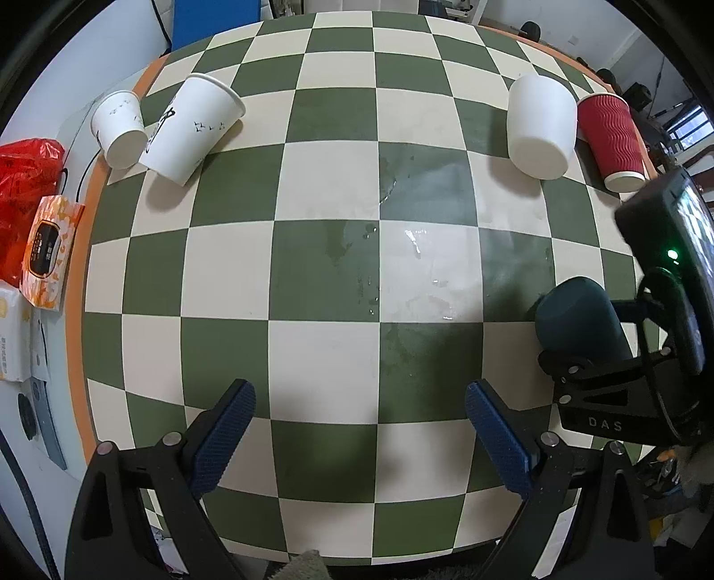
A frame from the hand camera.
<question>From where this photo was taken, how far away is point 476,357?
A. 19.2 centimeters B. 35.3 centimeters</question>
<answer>A</answer>
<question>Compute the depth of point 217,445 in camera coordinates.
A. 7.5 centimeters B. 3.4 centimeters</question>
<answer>A</answer>
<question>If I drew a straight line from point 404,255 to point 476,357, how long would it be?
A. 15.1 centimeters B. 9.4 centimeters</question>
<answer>B</answer>
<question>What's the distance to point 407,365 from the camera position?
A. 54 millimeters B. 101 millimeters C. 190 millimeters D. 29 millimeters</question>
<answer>C</answer>
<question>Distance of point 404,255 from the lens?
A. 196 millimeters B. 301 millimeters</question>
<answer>A</answer>
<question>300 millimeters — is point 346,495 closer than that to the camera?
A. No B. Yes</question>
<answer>B</answer>
